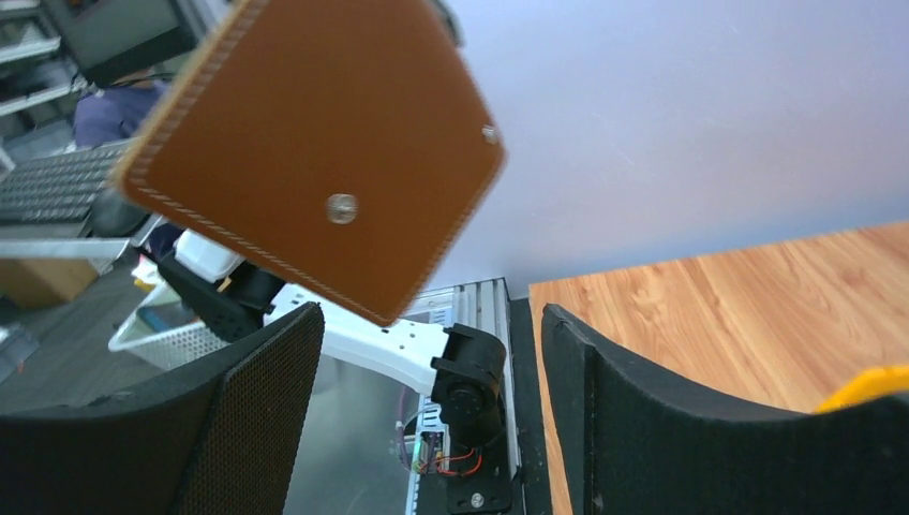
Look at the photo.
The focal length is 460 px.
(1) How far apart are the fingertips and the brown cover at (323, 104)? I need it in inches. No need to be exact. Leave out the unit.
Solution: 3
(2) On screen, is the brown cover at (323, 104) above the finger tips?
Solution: yes
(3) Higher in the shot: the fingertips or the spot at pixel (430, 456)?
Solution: the fingertips
